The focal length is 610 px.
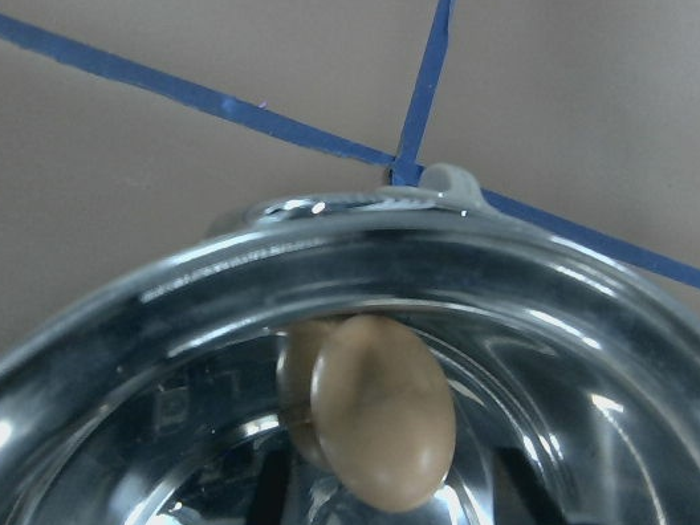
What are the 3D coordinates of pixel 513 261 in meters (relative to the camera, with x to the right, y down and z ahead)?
(0.037, 0.000, 0.137)

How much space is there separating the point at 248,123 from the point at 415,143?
73 millimetres

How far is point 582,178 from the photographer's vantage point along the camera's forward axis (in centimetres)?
29.6

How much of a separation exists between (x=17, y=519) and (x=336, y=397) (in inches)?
3.73

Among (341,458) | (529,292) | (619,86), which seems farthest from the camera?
(619,86)

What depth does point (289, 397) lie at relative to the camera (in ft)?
0.576

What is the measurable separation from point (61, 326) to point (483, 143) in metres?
0.217

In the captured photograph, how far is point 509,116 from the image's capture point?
28.6 cm

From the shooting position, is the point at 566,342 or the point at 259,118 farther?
the point at 259,118

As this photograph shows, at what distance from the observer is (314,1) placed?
26.0 cm

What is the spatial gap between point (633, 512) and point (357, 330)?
0.105 m

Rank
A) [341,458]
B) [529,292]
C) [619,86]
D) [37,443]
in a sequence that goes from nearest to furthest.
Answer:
[37,443]
[529,292]
[341,458]
[619,86]

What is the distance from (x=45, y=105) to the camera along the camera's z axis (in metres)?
0.226

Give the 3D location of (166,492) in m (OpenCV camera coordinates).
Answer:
(-0.057, 0.072, 0.191)

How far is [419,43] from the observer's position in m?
0.274

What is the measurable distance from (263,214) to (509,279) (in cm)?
5.9

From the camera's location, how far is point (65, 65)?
0.229 meters

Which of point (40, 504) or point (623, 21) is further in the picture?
point (623, 21)

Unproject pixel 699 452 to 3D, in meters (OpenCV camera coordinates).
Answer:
(0.090, 0.049, 0.158)

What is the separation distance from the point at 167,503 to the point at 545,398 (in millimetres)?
122

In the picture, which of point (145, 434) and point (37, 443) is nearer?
point (37, 443)

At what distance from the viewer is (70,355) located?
0.107 meters

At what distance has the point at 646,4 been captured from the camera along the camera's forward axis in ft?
1.029
